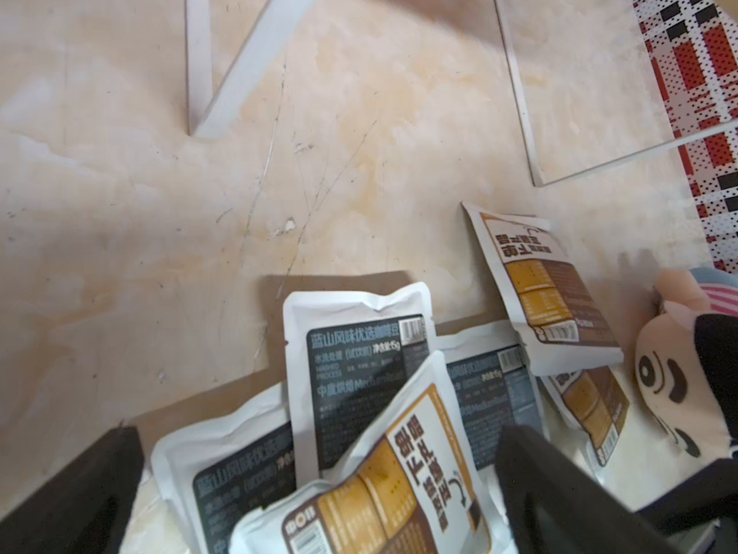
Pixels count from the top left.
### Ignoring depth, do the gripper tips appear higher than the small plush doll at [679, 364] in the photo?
No.

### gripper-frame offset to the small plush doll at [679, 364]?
You'd move 27.7 centimeters to the right, 13.3 centimeters down and 15.7 centimeters forward.

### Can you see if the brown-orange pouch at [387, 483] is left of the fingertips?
no

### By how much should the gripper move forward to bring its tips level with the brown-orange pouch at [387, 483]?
About 3.5 centimeters.

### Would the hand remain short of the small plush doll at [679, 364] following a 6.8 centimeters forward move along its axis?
yes

